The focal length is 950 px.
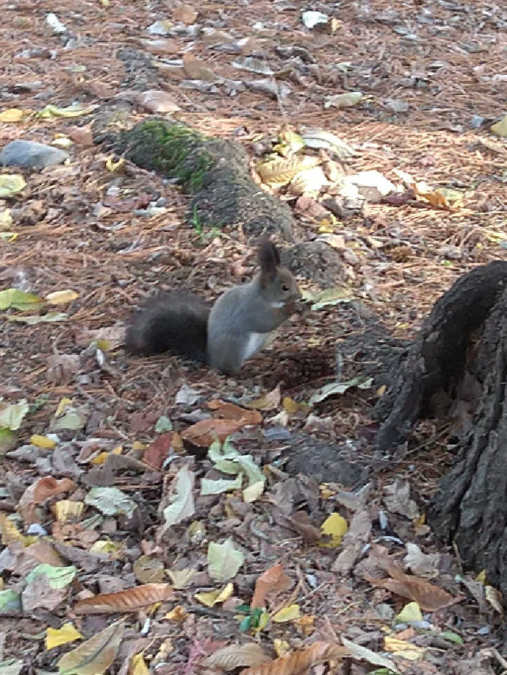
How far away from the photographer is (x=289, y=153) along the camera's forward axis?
369 cm

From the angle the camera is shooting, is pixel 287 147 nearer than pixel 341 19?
Yes

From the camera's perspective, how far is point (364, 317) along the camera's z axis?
2904 mm

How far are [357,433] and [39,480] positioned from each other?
2.58 feet

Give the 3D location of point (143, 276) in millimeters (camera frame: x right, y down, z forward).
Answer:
(-366, -203, 3188)

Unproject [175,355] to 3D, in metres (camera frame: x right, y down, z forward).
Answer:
(-0.24, 0.06, 2.88)

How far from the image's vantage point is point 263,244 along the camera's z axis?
2.84 m

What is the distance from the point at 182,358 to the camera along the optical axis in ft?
9.48

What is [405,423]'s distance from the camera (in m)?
2.31

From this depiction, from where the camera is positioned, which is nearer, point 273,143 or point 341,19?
point 273,143

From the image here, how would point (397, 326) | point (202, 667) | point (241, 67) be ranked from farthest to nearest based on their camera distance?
point (241, 67) → point (397, 326) → point (202, 667)

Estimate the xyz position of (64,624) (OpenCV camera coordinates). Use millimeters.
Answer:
(-374, 566, 1891)

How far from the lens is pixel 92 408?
8.48 ft

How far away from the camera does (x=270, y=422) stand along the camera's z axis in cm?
247

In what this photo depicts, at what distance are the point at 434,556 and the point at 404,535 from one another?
9cm

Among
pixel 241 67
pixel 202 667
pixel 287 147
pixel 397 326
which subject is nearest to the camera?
pixel 202 667

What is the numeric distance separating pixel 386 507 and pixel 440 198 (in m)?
1.69

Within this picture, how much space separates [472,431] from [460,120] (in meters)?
2.45

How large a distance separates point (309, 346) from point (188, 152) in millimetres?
1155

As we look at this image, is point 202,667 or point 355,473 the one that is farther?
point 355,473

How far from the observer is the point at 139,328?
278cm

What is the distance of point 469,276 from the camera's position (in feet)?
7.40

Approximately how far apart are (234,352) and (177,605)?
104 centimetres
